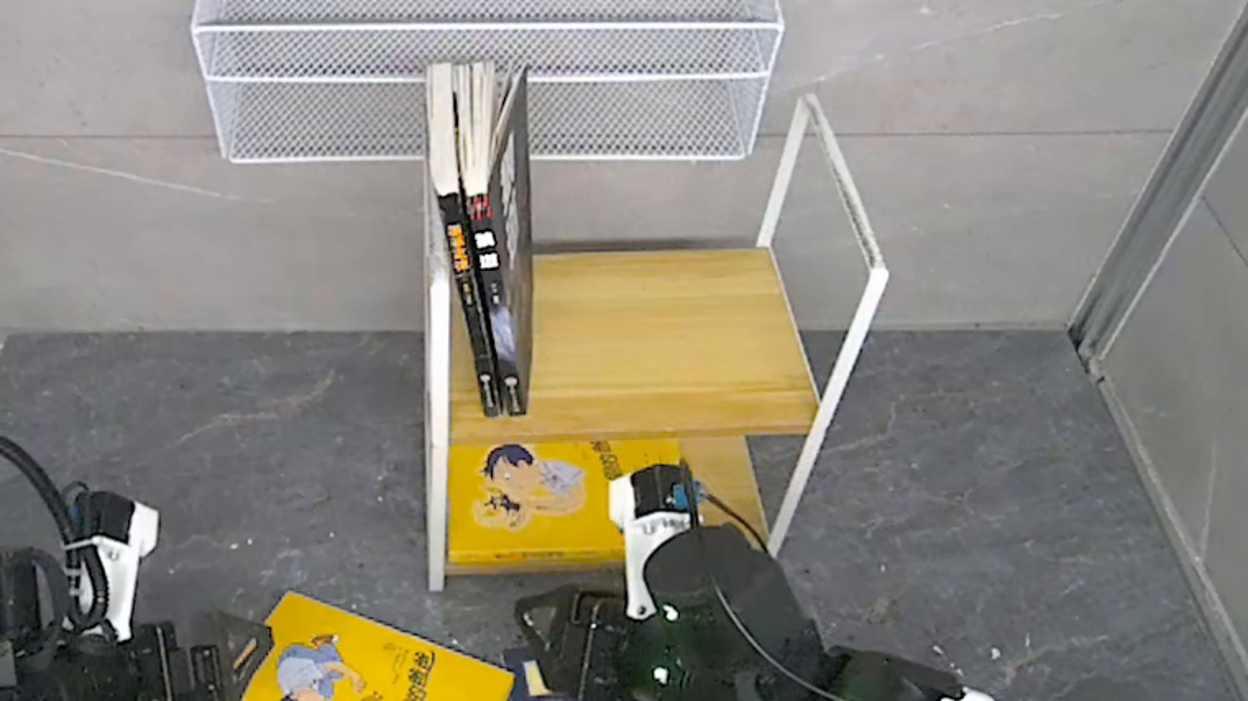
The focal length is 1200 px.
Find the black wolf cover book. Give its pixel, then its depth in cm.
(519, 330), 83.9 cm
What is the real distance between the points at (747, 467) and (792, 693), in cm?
49.0
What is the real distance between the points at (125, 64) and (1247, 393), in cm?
103.6
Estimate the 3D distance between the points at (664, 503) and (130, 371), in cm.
68.5
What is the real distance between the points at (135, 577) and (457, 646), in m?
0.331
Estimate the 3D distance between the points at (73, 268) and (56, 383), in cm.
11.9
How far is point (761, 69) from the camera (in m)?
0.903
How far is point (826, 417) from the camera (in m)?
0.880
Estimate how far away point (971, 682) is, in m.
0.989
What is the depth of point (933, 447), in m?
1.153
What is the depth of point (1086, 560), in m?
1.067
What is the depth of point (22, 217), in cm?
115.4
